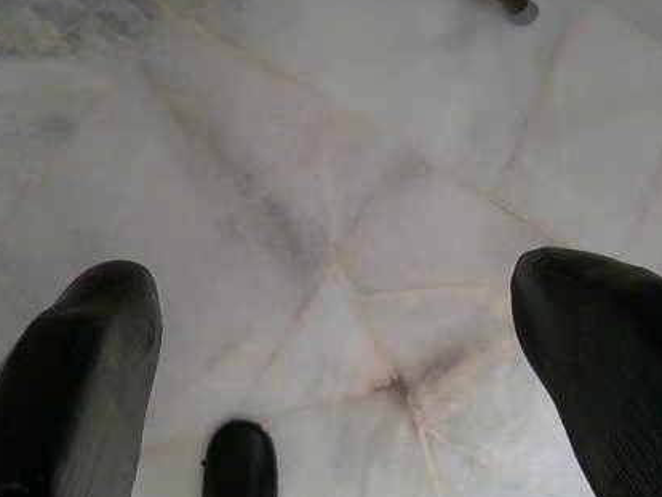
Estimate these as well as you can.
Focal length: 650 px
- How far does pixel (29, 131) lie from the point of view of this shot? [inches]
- 25.4 inches
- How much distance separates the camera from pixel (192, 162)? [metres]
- 0.660 metres
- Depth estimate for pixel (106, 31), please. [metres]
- 0.669 metres
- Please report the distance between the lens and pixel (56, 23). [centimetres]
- 66.5 centimetres
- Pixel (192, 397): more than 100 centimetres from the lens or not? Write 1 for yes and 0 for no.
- 0
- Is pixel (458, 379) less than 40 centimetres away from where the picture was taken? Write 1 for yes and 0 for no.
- 0
